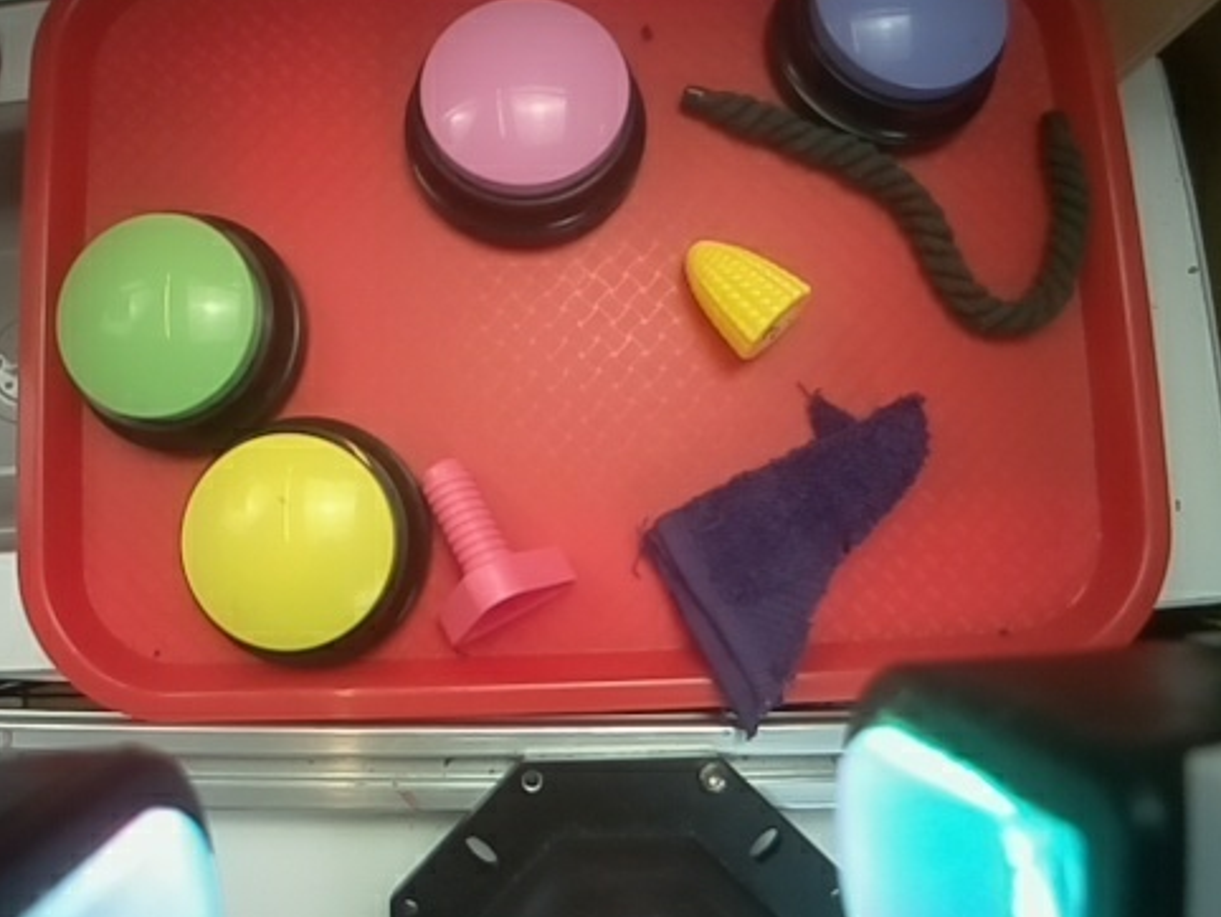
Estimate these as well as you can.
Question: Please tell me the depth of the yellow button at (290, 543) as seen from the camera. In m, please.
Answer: 0.268 m.

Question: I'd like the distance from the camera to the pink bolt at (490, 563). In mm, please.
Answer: 261 mm.

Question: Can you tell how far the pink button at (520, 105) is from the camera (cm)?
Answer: 27.0 cm.

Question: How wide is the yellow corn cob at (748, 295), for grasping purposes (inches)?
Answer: 1.1 in.

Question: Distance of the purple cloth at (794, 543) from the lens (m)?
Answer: 0.281 m.

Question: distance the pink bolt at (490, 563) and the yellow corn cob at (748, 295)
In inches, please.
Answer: 4.8 in.

